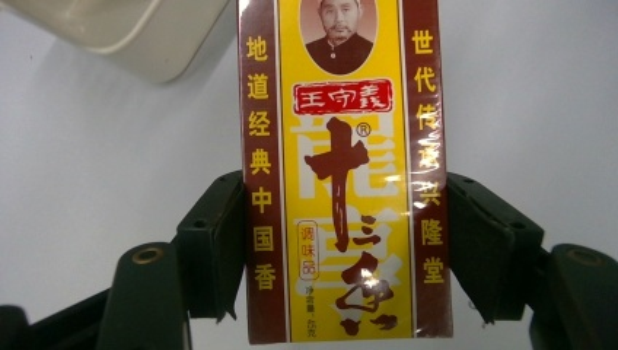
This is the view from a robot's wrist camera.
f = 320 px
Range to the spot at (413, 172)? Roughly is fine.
0.08 m.
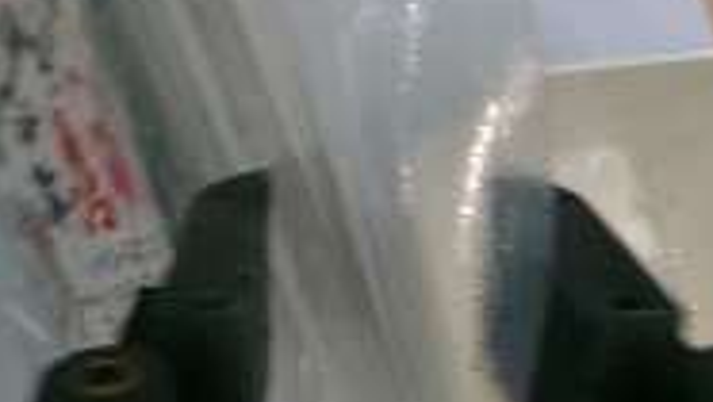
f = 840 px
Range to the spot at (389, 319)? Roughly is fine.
0.09 m.
